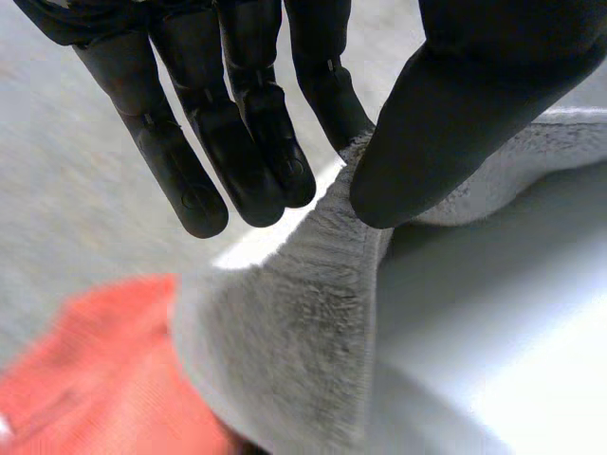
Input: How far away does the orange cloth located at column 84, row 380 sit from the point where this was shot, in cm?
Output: 26.5 centimetres, roughly.
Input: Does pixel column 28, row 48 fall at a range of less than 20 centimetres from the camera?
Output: no
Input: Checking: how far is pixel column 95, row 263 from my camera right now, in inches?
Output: Looks like 21.5 inches.
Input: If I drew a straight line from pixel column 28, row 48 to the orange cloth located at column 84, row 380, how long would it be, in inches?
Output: Estimated: 18.0 inches.
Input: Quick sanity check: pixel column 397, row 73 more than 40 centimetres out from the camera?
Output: yes
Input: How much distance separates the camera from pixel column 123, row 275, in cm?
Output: 56.6 centimetres from the camera.
